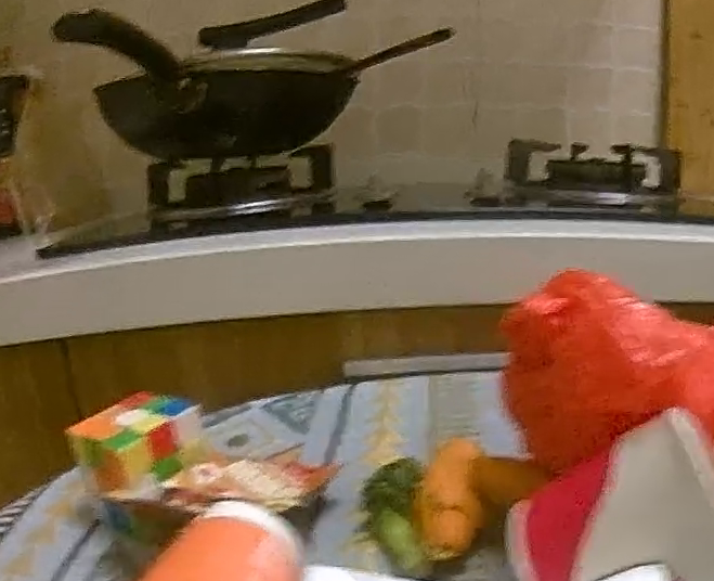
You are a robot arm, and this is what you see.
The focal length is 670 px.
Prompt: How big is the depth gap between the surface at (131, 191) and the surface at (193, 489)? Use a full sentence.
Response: The difference in camera distance, the surface at (131, 191) minus the surface at (193, 489), is 707 millimeters.

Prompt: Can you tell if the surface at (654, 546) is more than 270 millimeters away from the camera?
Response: No

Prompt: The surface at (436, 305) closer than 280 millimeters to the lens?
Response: No

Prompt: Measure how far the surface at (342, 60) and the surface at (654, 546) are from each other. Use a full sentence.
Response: The surface at (654, 546) lies at a distance from the surface at (342, 60) of about 600 millimeters.

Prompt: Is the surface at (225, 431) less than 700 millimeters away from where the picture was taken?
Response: Yes

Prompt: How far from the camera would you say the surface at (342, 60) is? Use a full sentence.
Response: The distance from the camera to the surface at (342, 60) is 680 millimeters.

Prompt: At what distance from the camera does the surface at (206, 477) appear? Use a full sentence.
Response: In this image, the depth of the surface at (206, 477) is roughly 323 millimeters.

